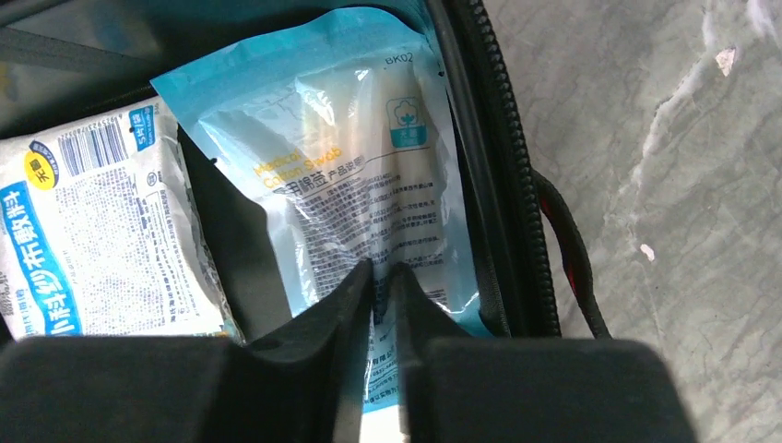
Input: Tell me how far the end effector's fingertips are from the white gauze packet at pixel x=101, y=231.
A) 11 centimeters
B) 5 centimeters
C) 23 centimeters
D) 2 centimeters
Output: A
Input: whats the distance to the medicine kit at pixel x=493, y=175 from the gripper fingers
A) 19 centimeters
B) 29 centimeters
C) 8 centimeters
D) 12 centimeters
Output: C
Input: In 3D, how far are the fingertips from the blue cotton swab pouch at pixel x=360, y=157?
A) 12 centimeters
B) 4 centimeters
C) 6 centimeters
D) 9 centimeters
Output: B
